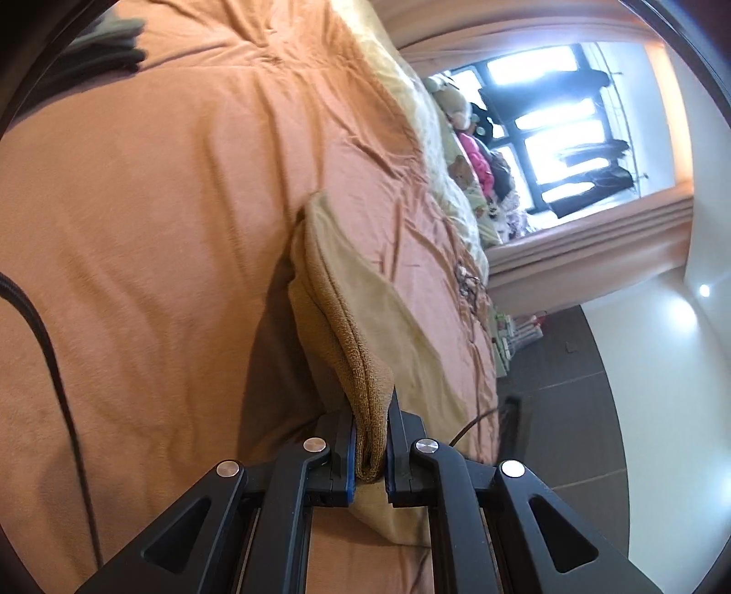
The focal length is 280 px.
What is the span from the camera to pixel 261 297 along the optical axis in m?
0.22

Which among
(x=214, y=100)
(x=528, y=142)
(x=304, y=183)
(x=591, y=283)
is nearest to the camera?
(x=214, y=100)

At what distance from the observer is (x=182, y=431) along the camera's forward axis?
0.14 meters

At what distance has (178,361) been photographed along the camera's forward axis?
0.485 feet

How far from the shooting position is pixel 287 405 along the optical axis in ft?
0.70

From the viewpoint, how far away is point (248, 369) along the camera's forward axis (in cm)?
19.3

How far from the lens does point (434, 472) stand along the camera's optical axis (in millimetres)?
68

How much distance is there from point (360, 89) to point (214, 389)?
82.6 centimetres

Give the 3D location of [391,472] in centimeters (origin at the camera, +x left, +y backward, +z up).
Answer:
(-0.7, -7.2, -4.6)

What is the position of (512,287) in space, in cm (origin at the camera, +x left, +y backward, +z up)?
(-98.6, -173.1, 17.7)

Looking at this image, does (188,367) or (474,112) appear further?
(474,112)

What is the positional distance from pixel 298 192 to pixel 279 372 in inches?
8.39

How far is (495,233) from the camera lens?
1632 millimetres

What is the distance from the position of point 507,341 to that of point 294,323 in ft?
6.20

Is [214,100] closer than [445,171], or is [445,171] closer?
[214,100]

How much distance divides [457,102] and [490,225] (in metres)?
0.80

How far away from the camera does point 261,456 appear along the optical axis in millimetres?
175

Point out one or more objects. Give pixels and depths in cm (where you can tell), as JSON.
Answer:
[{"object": "tan-yellow small garment", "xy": [352, 320]}, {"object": "dark tiled floor", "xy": [571, 402], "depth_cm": 140.1}, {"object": "orange bedspread", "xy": [160, 206], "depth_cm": 15.5}, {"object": "black cable", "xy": [47, 349]}]
